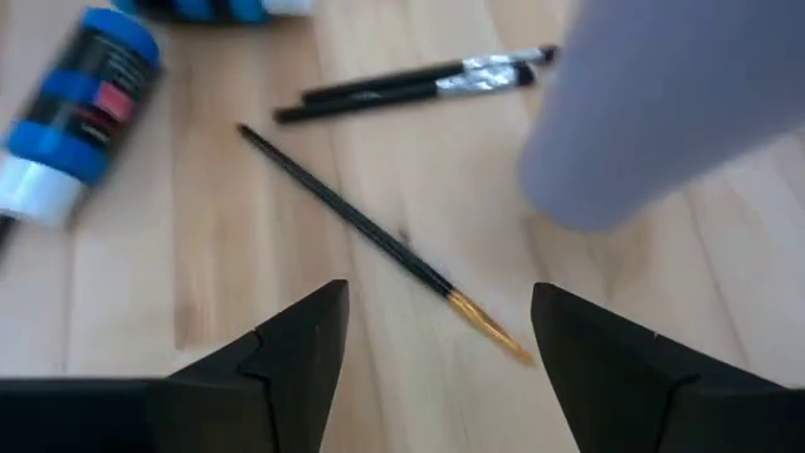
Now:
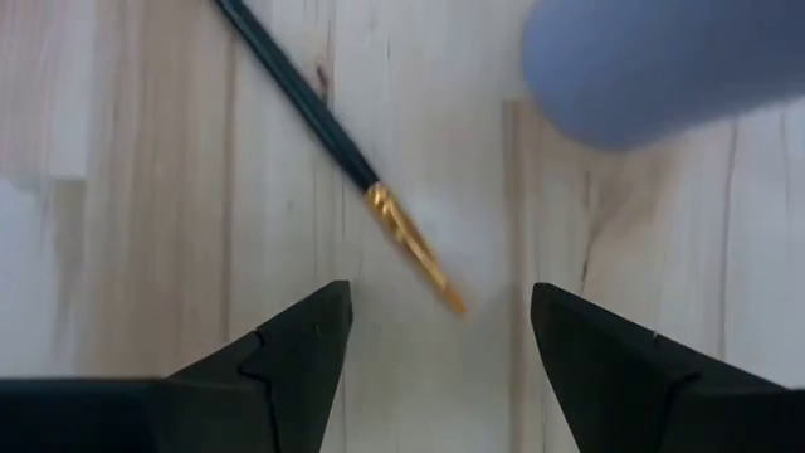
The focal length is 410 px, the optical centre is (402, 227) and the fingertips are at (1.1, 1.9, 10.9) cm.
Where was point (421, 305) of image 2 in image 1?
[504, 365]
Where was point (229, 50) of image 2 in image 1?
[344, 231]
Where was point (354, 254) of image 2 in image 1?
[450, 340]
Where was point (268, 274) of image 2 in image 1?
[401, 372]
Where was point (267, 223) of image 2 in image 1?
[391, 333]
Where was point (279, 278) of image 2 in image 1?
[409, 374]
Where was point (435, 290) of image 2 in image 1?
[511, 352]
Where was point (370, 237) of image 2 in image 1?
[457, 326]
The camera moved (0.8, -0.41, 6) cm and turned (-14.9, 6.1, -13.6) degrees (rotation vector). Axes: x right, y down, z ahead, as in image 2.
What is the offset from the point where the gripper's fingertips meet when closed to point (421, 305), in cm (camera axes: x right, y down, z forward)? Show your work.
Same point in image 1: (504, 365)
Lens distortion: small
Without the rotation = (504, 365) rotated by (14.9, -6.1, 13.6) degrees = (434, 266)
Disparity in y = 266 - 305 = -39 px
Pixels from centre = 266 - 227 = 39 px
Depth = (focal length * move down - pixels from centre * move ahead) / disparity = (410 * (-0.41) - 39 * 6) / (-39) = (-168.1 - 234) / (-39) = -402.1 / (-39) = 10.3 cm
Right of the camera = (x - centre x) * depth / focal length = (421 - 402) * 10.3 / 410 = 0.5 cm
Down from the camera = (y - centre y) * depth / focal length = (305 - 227) * 10.3 / 410 = 2.0 cm
Offset = (right, down, depth) - fingertips = (0.5, 2.0, 10.3) - (1.1, 1.9, 10.9) = (-0.6, 0.1, -0.6) cm
If I closed now, would that point be between the fingertips? yes
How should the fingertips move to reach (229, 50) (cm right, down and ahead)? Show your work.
Same point in image 1: (344, 231)
Lens distortion: small
Without the rotation = (344, 231) rotated by (14.9, -6.1, 13.6) degrees = (310, 102)
Disparity in x = 310 - 229 = 81 px
Pixels from centre = 310 - 402 = -92 px
Depth = (focal length * move right - pixels from centre * move ahead) / disparity = (410 * 0.8 - (-92) * 6) / 81 = (328 - (-552)) / 81 = 880 / 81 = 10.9 cm
Right of the camera = (x - centre x) * depth / focal length = (229 - 402) * 10.9 / 410 = -4.6 cm
Down from the camera = (y - centre y) * depth / focal length = (50 - 227) * 10.9 / 410 = -4.7 cm
Offset = (right, down, depth) - fingertips = (-4.6, -4.7, 10.9) - (1.1, 1.9, 10.9) = (-5.7, -6.6, 0.0) cm
If I closed now, would that point be between the fingertips? no
